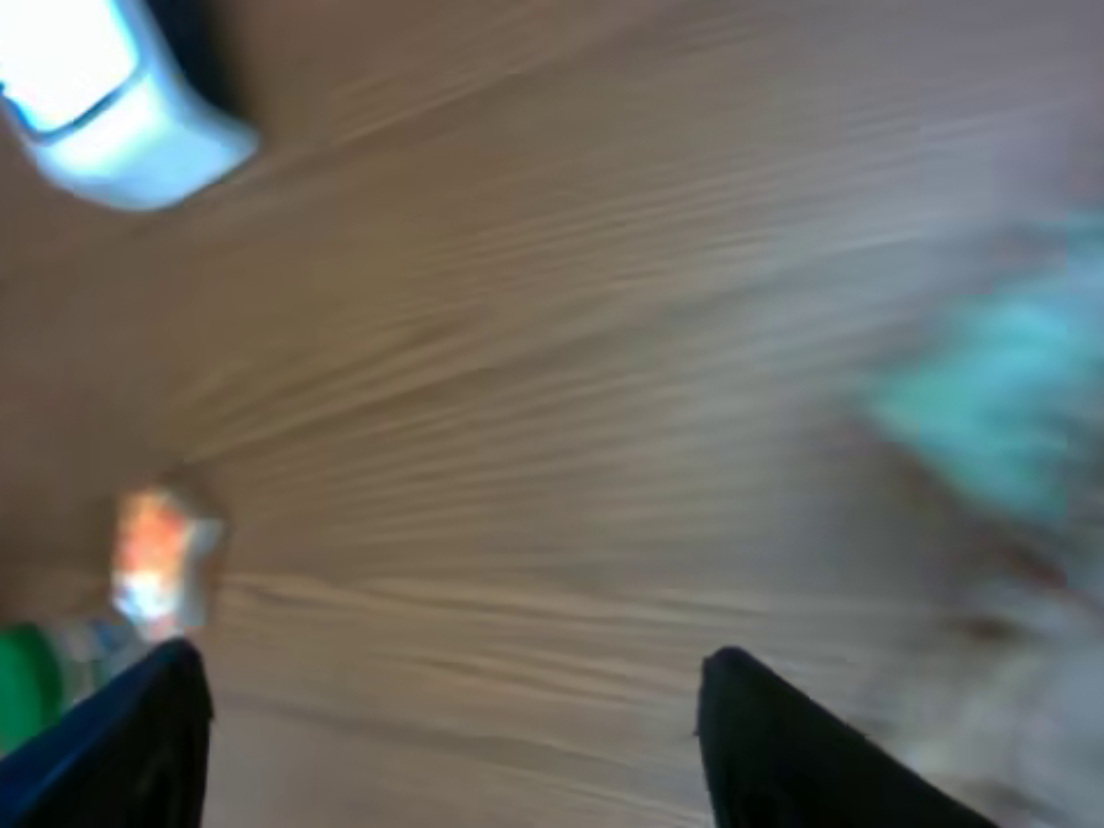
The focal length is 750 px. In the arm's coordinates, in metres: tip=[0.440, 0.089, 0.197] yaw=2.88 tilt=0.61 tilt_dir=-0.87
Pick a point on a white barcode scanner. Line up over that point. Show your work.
White barcode scanner: pixel (102, 67)
Spot straight below the gripper: (753, 460)
Gap right in the picture: about -0.278 m
Gap up in the picture: about 0.167 m
Picture right, in the arm's axes = (cos(yaw), sin(yaw)) = (cos(2.88), sin(2.88)) = (-0.966, 0.259)
Picture up, in the arm's axes = (-sin(yaw), cos(yaw)) = (-0.259, -0.966)
Move = gap right * picture right + gap up * picture up = -0.278 * (-0.966, 0.259) + 0.167 * (-0.259, -0.966) = (0.225, -0.233) m
New position = tip + move = (0.440, 0.089) + (0.225, -0.233) = (0.665, -0.144) m
Distance to move = sqrt(0.225^2 + (-0.233)^2) = 0.324 m
Lined up already (within 0.02 m)? 0.324 >= 0.02, so no
